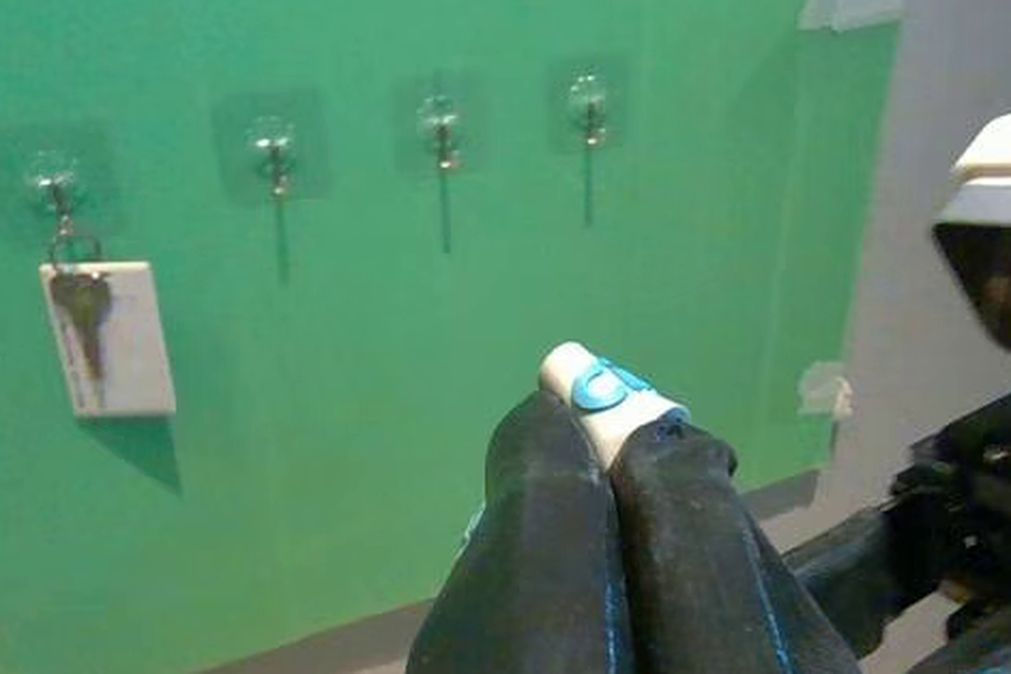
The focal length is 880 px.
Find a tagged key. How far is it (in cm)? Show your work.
Pixel: (106, 333)
Edge pixels: (58, 349), (164, 330)
Size in the image = √((164 − 58)² + (349 − 330)²) = 108 px
Actual size ≈ 5.0 cm
Depth = focal length × actual size ÷ size in the image = 880 × 5.0 ÷ 108 = 40.7 cm
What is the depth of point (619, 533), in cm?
7.5
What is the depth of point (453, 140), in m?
0.48
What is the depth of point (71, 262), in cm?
40.9
